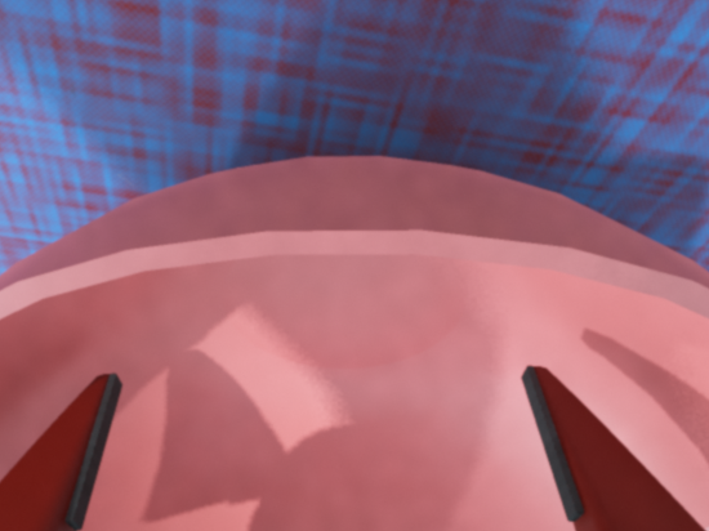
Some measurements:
<question>How far ahead of the fingertips is the bowl located at x=351, y=373, measured along the gripper's pointing direction in inches?</question>
<answer>0.8 in.</answer>
<question>How much space is there between your fingertips and pixel x=407, y=260 in inches?</question>
<answer>1.3 in.</answer>
<question>Must the jaws be moved left so they line up with pixel x=489, y=365? Yes or no?</question>
<answer>No.</answer>
<question>Could you tell me how far to the left or right the bowl located at x=351, y=373 is from the fingers in inches?</question>
<answer>Right 0.4 in.</answer>
